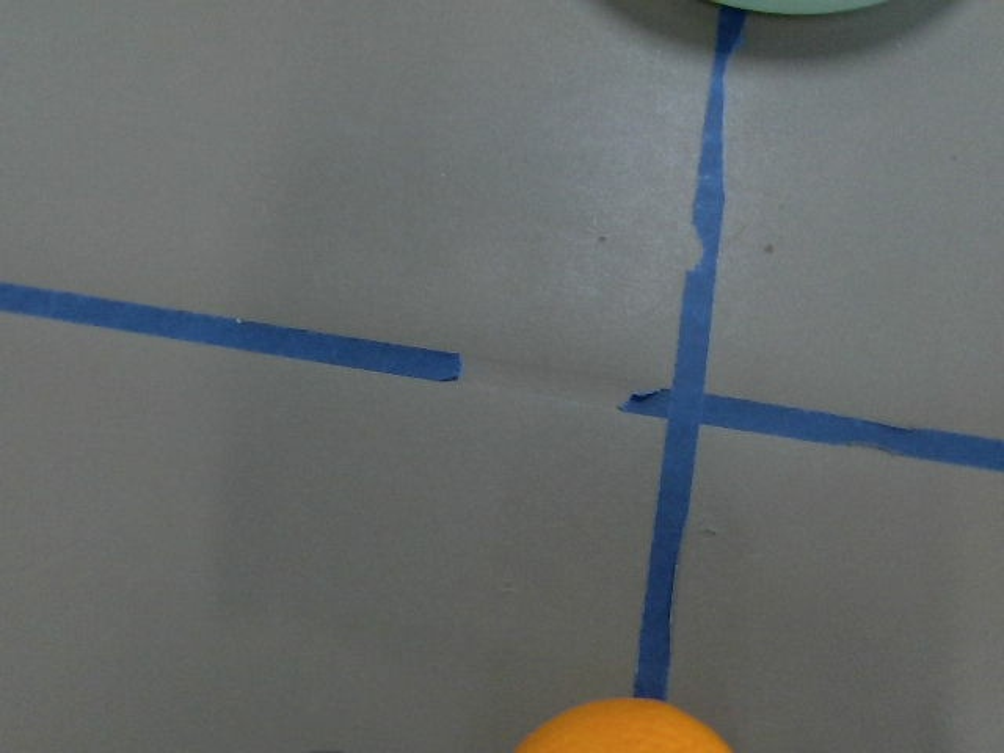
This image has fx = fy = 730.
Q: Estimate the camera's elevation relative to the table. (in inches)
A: about 9.0 inches
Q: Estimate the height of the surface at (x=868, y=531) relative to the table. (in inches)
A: about 0.0 inches
